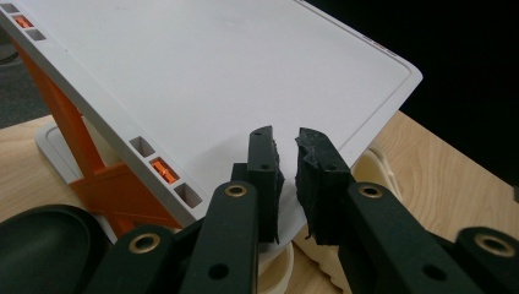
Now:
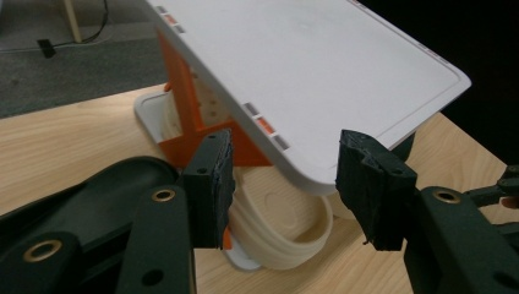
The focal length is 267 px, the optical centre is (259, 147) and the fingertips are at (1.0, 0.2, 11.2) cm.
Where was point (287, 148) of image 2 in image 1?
[197, 204]
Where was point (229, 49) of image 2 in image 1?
[119, 60]
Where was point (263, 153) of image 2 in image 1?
[167, 210]
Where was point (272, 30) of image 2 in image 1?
[185, 30]
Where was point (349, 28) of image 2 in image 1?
[283, 22]
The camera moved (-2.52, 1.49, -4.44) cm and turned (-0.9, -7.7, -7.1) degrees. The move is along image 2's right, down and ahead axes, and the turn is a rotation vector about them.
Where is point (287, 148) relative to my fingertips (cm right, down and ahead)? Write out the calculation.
In image 1: (197, 204)
Lens distortion: small
With the camera's turn undone = (197, 204) rotated by (0.9, 7.7, 7.1) degrees = (228, 193)
Parallax in x = 228 - 287 = -59 px
Pixels from centre = 228 - 259 = -31 px
Depth = (focal length * move right - pixels from centre * move ahead) / parallax = (267 * (-2.52) - (-31) * (-4.44)) / (-59) = (-672.84 - 137.64) / (-59) = -810.48 / (-59) = 13.7 cm
Right of the camera = (x - centre x) * depth / focal length = (287 - 259) * 13.7 / 267 = 1.4 cm
Down from the camera = (y - centre y) * depth / focal length = (148 - 147) * 13.7 / 267 = 0.1 cm
Offset = (right, down, depth) - fingertips = (1.4, 0.1, 13.7) - (1.0, 0.2, 11.2) = (0.4, -0.1, 2.5) cm
Between the fingers? no
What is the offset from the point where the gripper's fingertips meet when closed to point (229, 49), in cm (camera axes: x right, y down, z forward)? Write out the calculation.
In image 1: (119, 60)
Lens distortion: small
With the camera's turn undone = (119, 60) rotated by (0.9, 7.7, 7.1) degrees = (172, 47)
Parallax in x = 172 - 229 = -57 px
Pixels from centre = 172 - 259 = -87 px
Depth = (focal length * move right - pixels from centre * move ahead) / parallax = (267 * (-2.52) - (-87) * (-4.44)) / (-57) = (-672.84 - 386.28) / (-57) = -1059.12 / (-57) = 18.6 cm
Right of the camera = (x - centre x) * depth / focal length = (229 - 259) * 18.6 / 267 = -2.1 cm
Down from the camera = (y - centre y) * depth / focal length = (49 - 147) * 18.6 / 267 = -6.8 cm
Offset = (right, down, depth) - fingertips = (-2.1, -6.8, 18.6) - (1.0, 0.2, 11.2) = (-3.1, -7.0, 7.4) cm
Between the fingers? no
